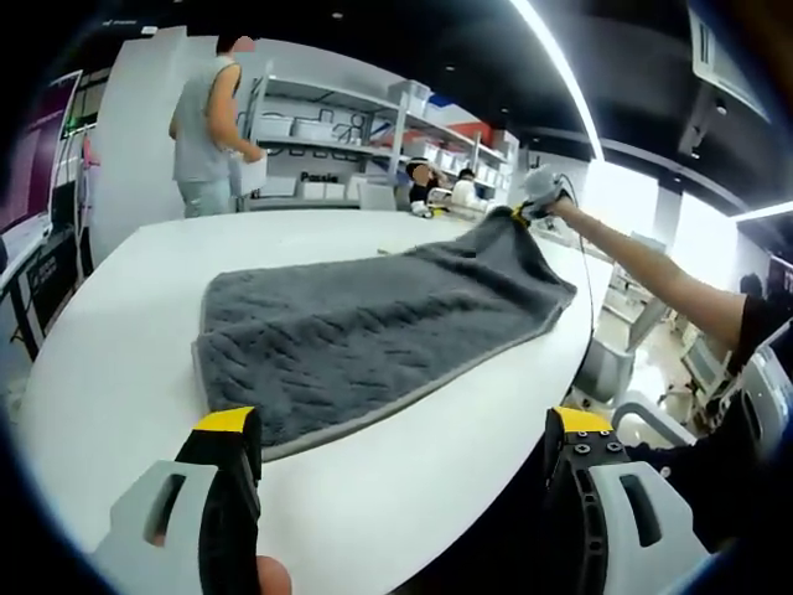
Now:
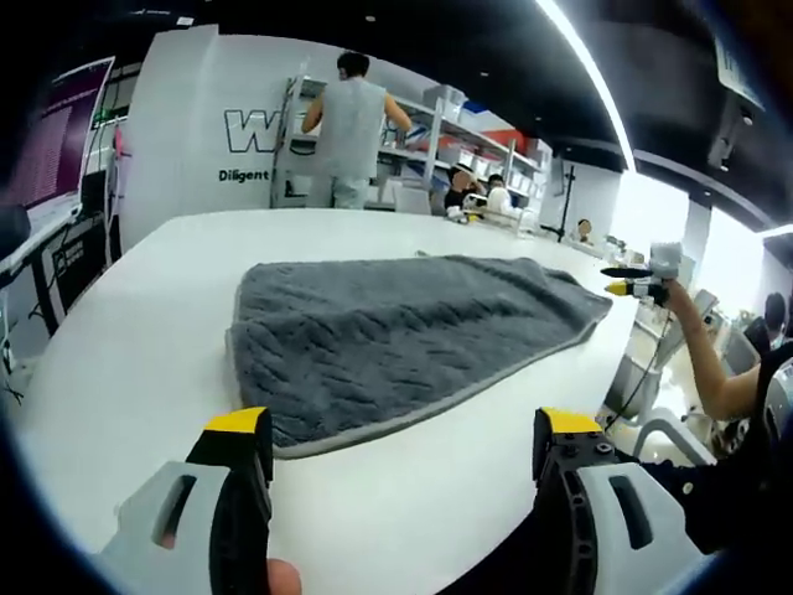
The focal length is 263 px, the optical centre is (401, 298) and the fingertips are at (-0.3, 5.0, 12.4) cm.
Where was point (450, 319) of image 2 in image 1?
[407, 318]
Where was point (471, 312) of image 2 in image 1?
[428, 310]
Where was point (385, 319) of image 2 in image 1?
[343, 322]
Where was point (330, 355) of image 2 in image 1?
[290, 361]
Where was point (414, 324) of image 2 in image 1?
[371, 325]
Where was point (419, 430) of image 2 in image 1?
[377, 429]
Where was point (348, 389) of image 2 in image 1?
[308, 394]
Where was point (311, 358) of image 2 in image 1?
[273, 365]
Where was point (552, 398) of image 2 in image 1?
[513, 391]
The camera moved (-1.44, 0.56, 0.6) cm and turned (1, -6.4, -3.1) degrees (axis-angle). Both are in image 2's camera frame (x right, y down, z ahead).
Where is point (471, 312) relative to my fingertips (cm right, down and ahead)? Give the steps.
Match in image 1: (428, 310)
Lens distortion: small
Without the rotation = (428, 310) rotated by (-1, 6.4, 3.1) degrees = (457, 317)
Parallax in x = 457 − 471 = -14 px
Pixels from centre = 457 − 401 = 56 px
Depth = (focal length × move right − pixels from centre × move ahead) / parallax = (263 × (-1.44) − 56 × 0.6) / (-14) = (-378.72 − 33.6) / (-14) = -412.32 / (-14) = 29.5 cm
Right of the camera ≈ 8.0 cm
Down from the camera ≈ 1.7 cm
Offset = (right, down, depth) − fingertips = (8.0, 1.7, 29.5) − (-0.3, 5.0, 12.4) = (8.3, -3.3, 17.1) cm
Between the fingers? no
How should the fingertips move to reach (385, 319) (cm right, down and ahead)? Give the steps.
Match in image 1: (343, 322)
Lens distortion: too large to triangulate
Depth by eye ≈ 24.3 cm
Right of the camera = (x − centre x) × depth / focal length = (385 − 401) × 24.3 / 263 = -1.5 cm
Down from the camera = (y − centre y) × depth / focal length = (319 − 298) × 24.3 / 263 = 1.9 cm
Offset = (right, down, depth) − fingertips = (-1.5, 1.9, 24.3) − (-0.3, 5.0, 12.4) = (-1.2, -3.1, 11.9) cm
Between the fingers? no
